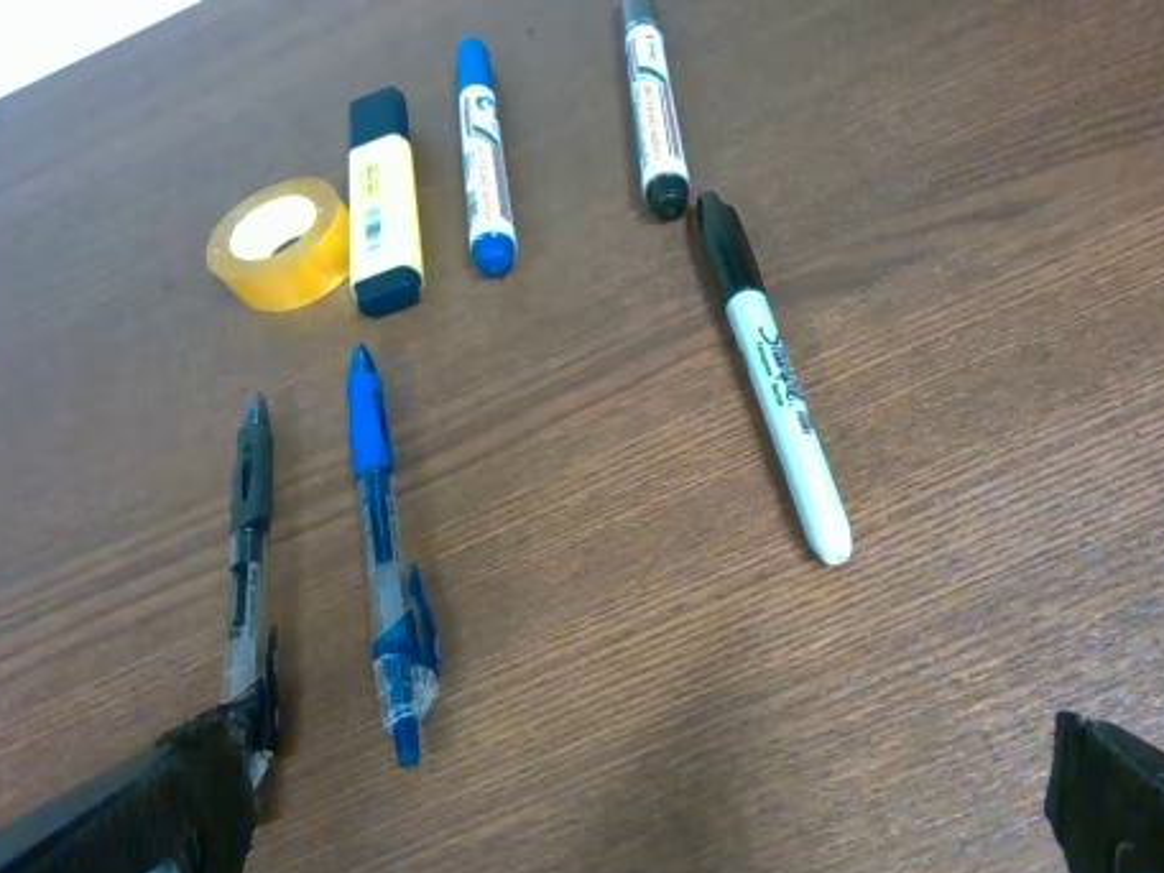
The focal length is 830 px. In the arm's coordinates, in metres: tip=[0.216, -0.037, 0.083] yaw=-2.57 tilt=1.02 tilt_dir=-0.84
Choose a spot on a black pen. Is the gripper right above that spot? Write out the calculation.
Black pen: at (248, 552)
Going straight down, the gripper lands at: (775, 862)
Offset right in the image ≈ -0.151 m
Offset up in the image ≈ 0.087 m
Image right, in the arm's axes = (cos(yaw), sin(yaw)) = (cos(-2.57), sin(-2.57)) = (-0.841, -0.541)
Image up, in the arm's axes = (-sin(yaw), cos(yaw)) = (0.541, -0.841)
Move = offset right * image right + offset up * image up = -0.151 * (-0.841, -0.541) + 0.087 * (0.541, -0.841) = (0.174, 0.009) m
Goal = tip + move = (0.216, -0.037) + (0.174, 0.009) = (0.390, -0.028) m
Distance to move = sqrt(0.174^2 + 0.009^2) = 0.174 m
Lined up (within 0.02 m)? 0.174 >= 0.02, so no
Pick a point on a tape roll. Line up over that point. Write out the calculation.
Tape roll: at (279, 248)
Going straight down, the gripper lands at: (775, 862)
Offset right in the image ≈ -0.169 m
Offset up in the image ≈ 0.210 m
Image right, in the arm's axes = (cos(yaw), sin(yaw)) = (cos(-2.57), sin(-2.57)) = (-0.841, -0.541)
Image up, in the arm's axes = (-sin(yaw), cos(yaw)) = (0.541, -0.841)
Move = offset right * image right + offset up * image up = -0.169 * (-0.841, -0.541) + 0.210 * (0.541, -0.841) = (0.256, -0.085) m
Goal = tip + move = (0.216, -0.037) + (0.256, -0.085) = (0.472, -0.122) m
Distance to move = sqrt(0.256^2 + (-0.085)^2) = 0.270 m
Lined up before the move (within 0.02 m)? 0.270 >= 0.02, so no
